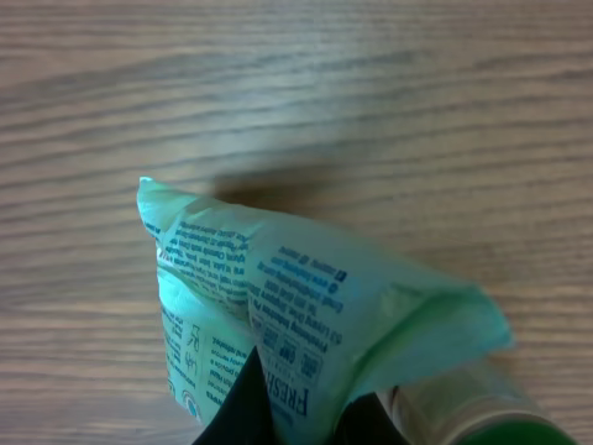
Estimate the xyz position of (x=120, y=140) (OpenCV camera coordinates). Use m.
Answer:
(-0.083, -0.039, 0.193)

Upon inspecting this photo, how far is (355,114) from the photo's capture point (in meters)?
0.192

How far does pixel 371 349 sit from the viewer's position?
2.62 inches

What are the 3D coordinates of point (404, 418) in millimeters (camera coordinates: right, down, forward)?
(51, 93, 187)

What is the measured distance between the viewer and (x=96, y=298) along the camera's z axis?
0.205 meters

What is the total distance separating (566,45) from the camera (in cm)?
18.9

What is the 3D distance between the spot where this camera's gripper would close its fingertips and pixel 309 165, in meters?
0.119

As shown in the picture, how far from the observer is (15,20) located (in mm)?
184

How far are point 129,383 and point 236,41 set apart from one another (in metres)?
0.181

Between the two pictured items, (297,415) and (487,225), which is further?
(487,225)

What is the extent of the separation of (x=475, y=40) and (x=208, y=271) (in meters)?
0.170

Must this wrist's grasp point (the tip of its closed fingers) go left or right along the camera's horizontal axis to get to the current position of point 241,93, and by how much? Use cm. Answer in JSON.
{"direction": "left", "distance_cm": 2.9}

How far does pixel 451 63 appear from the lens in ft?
0.621

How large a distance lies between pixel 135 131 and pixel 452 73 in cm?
15.5

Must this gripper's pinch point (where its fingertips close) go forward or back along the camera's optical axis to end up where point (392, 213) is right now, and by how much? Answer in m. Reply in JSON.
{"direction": "forward", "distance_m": 0.106}

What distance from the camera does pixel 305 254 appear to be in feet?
0.265

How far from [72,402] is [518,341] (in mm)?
241

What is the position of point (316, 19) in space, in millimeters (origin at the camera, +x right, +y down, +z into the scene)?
(10, -95, 185)

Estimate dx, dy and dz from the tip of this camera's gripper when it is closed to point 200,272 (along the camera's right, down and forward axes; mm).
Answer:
(-28, -22, 10)

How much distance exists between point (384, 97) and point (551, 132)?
87 mm

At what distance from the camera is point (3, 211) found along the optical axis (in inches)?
7.76

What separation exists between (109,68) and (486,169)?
188 mm

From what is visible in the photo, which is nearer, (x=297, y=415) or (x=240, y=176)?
(x=297, y=415)

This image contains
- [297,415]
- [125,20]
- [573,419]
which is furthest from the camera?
[573,419]

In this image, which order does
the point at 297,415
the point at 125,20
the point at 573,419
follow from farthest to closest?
1. the point at 573,419
2. the point at 125,20
3. the point at 297,415

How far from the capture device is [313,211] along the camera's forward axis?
19.9cm

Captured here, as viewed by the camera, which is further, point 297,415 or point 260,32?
point 260,32
